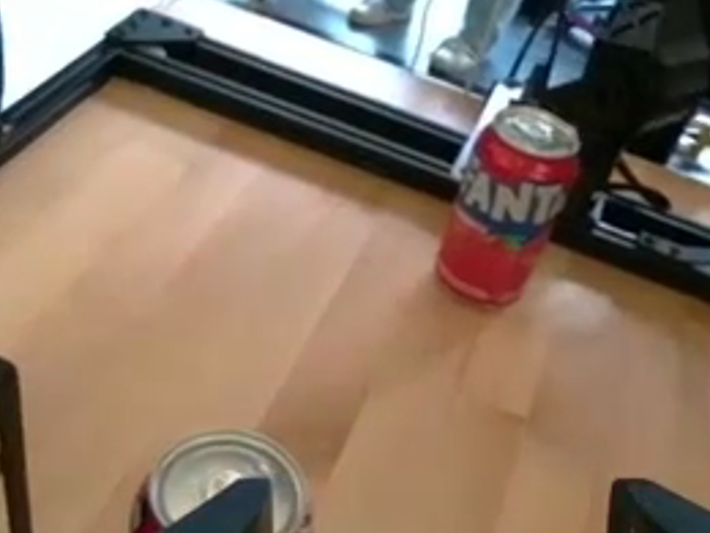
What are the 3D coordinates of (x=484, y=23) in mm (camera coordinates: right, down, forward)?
(401, -745, 2827)

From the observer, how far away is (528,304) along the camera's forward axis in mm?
612

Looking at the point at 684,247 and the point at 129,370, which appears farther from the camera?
the point at 684,247

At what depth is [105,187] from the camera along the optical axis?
0.609 m

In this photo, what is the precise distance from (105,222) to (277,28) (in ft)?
1.060

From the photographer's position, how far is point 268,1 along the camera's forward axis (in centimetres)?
283.4

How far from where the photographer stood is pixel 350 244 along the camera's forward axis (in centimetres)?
61.8

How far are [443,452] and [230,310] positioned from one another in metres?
0.157

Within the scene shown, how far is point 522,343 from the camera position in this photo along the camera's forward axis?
0.581 meters

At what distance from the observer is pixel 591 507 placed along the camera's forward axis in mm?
486

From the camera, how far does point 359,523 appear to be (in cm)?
44.4

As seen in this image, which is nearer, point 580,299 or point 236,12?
point 580,299

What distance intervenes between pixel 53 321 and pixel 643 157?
22.95 inches

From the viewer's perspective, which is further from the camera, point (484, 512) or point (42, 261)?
point (42, 261)

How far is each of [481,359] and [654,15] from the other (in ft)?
0.792

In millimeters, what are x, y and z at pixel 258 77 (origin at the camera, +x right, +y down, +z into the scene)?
(-79, -152, 742)

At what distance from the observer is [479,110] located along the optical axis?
2.581 feet
